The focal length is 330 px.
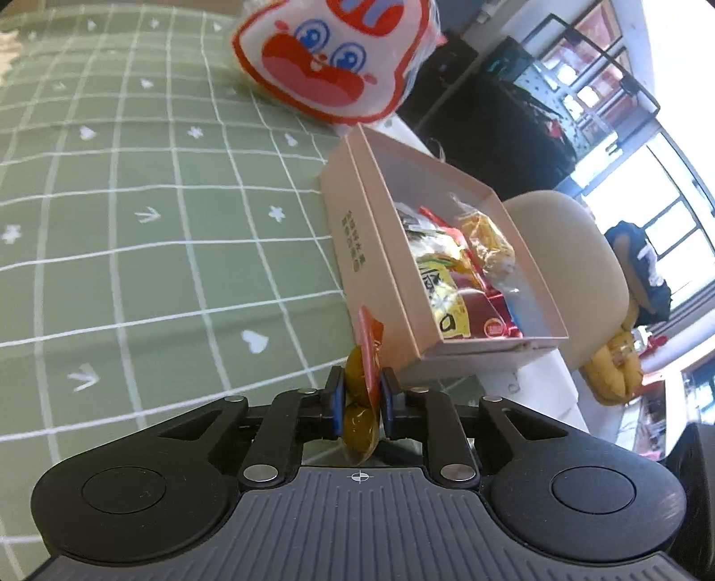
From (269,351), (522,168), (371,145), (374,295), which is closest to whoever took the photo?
(269,351)

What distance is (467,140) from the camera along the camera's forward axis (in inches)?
77.39

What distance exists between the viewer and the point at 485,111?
5.959ft

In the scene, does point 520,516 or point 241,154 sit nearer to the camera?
point 520,516

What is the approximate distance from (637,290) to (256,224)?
91.72 inches

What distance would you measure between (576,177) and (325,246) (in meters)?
1.983

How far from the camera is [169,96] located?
246mm

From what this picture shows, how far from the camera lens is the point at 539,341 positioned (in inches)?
9.32

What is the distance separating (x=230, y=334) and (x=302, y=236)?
10.1 centimetres

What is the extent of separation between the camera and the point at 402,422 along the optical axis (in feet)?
0.311

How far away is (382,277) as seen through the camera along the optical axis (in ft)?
0.663

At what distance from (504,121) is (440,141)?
20.40 inches

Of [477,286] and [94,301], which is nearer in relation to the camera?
[94,301]

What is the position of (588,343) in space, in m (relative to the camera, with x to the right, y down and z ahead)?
(0.472, 0.099, 0.566)

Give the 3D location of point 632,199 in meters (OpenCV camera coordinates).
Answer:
(3.402, -1.196, 2.984)

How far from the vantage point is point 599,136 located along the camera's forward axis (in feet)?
4.631

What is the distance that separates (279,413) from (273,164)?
0.245 meters

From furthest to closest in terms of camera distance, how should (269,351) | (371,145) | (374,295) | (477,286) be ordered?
(371,145) > (477,286) > (374,295) > (269,351)

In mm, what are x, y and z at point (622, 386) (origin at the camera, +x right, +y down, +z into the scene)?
(1522, 525, 1429)

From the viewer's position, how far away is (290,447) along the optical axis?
2.66 inches

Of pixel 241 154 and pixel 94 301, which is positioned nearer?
pixel 94 301

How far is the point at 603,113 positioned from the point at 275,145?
4.324 metres

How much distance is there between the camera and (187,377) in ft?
0.492
